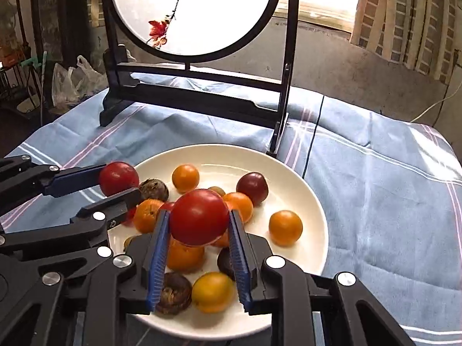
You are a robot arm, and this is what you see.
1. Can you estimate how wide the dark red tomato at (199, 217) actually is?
2.9 centimetres
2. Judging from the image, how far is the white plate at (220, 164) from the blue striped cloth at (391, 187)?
28.8 centimetres
